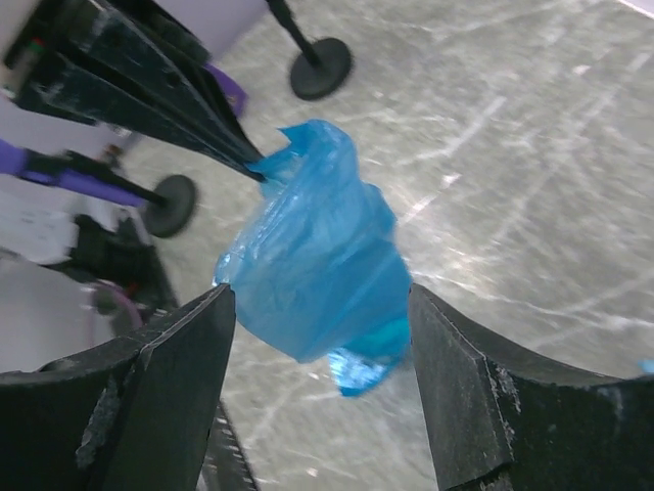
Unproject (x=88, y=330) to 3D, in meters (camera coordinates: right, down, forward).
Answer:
(-0.424, 0.151, 0.687)

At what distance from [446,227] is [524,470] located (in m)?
0.438

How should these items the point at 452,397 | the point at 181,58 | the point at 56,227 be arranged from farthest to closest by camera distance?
the point at 56,227 > the point at 181,58 > the point at 452,397

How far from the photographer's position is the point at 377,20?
625mm

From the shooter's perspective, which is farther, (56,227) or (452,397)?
(56,227)

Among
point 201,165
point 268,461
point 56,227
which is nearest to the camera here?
point 268,461

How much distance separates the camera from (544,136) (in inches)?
18.40

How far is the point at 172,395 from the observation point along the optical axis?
0.094m

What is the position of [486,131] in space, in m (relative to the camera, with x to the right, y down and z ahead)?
(0.190, -0.139, 0.498)

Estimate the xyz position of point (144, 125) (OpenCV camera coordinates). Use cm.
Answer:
(-9.8, -6.1, 20.7)

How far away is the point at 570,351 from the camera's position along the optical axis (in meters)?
0.395

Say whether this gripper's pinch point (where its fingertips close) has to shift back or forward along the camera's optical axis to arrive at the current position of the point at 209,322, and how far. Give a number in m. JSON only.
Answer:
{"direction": "back", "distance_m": 0.030}

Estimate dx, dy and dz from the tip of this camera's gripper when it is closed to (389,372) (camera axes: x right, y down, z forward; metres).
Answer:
(0.069, 0.130, 0.312)

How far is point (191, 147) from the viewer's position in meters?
0.224

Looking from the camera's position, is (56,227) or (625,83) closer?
(625,83)

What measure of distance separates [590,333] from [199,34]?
781 mm

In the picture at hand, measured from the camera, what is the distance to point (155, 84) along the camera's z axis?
0.197 m

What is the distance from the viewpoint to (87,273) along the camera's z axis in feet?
1.920

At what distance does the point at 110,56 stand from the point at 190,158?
56.3 centimetres

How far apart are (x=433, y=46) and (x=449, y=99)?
96 mm

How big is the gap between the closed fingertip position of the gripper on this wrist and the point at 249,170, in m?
0.120

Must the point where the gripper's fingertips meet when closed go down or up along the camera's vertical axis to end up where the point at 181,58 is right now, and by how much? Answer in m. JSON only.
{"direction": "up", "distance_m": 0.122}

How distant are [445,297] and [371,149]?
22.9cm

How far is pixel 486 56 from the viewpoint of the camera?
1.734ft

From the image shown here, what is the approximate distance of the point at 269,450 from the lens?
49.4 centimetres

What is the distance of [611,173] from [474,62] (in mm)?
226
